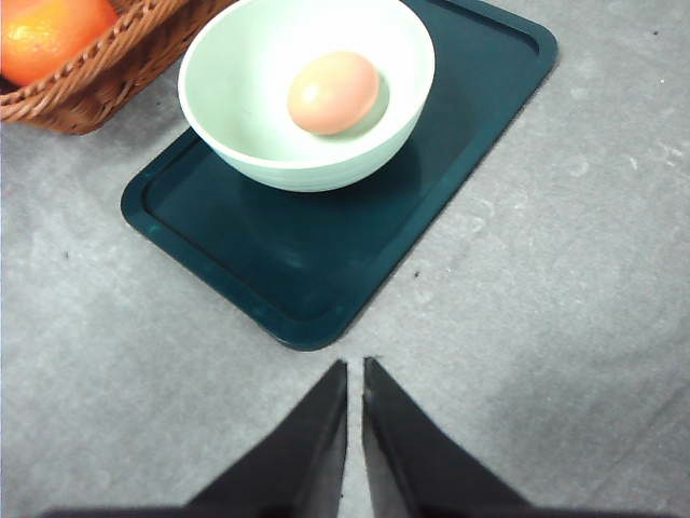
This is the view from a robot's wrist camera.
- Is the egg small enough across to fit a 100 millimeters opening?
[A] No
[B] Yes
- B
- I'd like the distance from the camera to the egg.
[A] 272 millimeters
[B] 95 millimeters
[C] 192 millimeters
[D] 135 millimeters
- A
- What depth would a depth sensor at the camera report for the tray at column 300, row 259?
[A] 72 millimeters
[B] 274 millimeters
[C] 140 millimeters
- B
